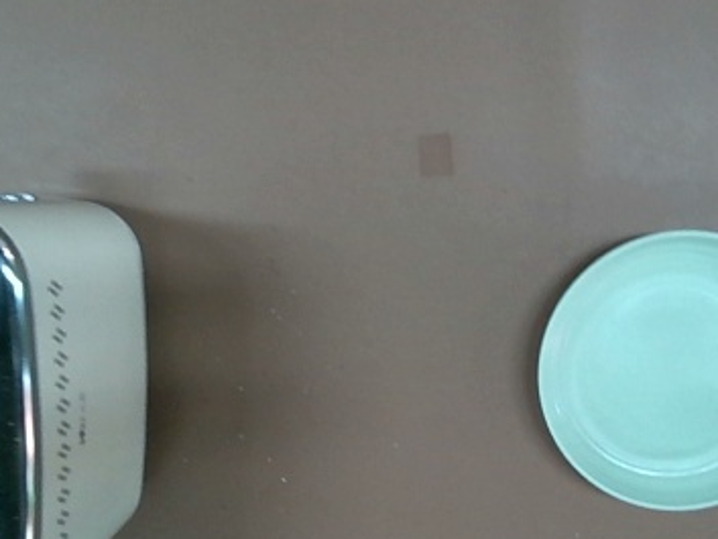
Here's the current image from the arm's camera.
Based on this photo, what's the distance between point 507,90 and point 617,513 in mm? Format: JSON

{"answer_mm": 320}

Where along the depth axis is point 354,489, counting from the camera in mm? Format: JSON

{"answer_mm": 588}

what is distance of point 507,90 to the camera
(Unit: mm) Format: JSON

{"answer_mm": 550}

